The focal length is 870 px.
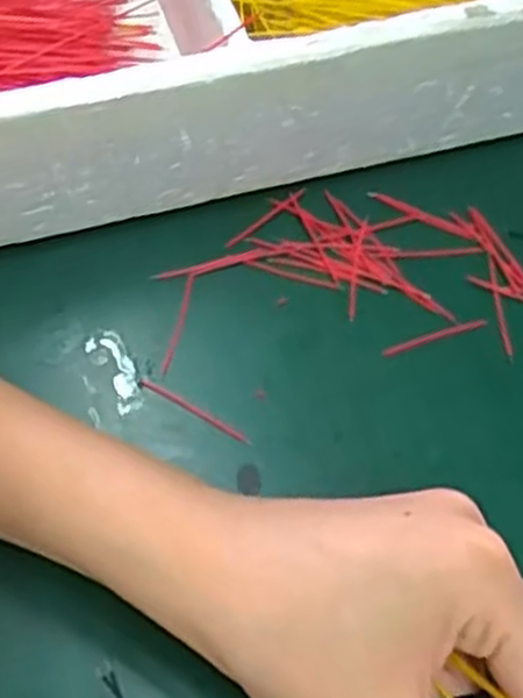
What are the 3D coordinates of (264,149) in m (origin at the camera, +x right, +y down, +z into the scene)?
(0.001, -0.081, 0.345)

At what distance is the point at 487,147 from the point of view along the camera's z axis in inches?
15.71

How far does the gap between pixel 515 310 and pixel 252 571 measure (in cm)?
17.3

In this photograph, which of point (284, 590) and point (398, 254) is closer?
point (284, 590)

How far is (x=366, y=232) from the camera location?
0.36m

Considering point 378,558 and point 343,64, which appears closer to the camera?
point 378,558

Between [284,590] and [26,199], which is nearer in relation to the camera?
[284,590]

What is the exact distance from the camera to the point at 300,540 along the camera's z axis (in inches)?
9.61

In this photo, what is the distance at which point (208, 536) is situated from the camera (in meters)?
0.24

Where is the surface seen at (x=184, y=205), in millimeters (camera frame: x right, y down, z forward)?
(-33, -61, 360)

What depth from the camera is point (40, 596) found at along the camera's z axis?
10.91 inches

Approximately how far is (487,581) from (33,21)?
30.1 centimetres

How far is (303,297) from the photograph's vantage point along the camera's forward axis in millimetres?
349

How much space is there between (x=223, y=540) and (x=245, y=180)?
168 millimetres

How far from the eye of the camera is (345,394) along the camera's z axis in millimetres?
330

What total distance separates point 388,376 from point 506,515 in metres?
0.06

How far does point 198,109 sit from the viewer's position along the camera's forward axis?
308 mm

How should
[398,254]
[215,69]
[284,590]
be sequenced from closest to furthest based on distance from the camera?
[284,590], [215,69], [398,254]

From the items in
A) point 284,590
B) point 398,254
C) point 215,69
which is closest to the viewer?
point 284,590

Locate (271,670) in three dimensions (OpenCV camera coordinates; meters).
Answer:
(0.001, 0.080, 0.235)

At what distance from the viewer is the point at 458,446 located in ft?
1.06

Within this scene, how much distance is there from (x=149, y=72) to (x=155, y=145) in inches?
1.19
